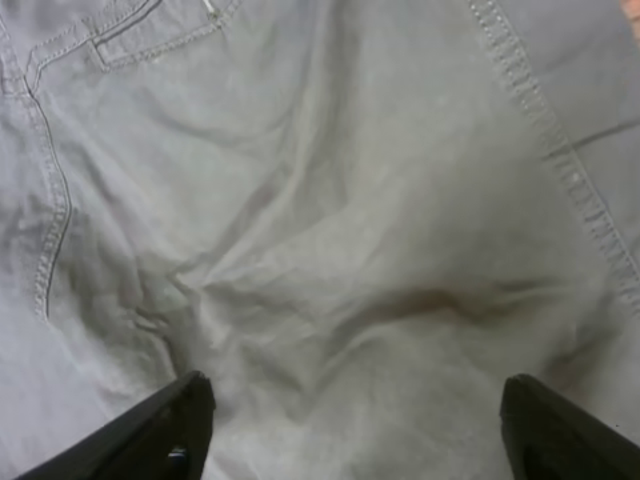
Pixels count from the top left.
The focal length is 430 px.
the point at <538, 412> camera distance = 7.4 cm
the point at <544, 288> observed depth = 20.1 cm
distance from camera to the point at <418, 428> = 22.4 cm
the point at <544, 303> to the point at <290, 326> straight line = 13.3 cm
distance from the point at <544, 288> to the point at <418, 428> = 9.8 cm
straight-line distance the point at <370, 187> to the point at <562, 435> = 16.9 cm
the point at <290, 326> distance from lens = 24.3 cm
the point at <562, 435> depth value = 6.6 cm
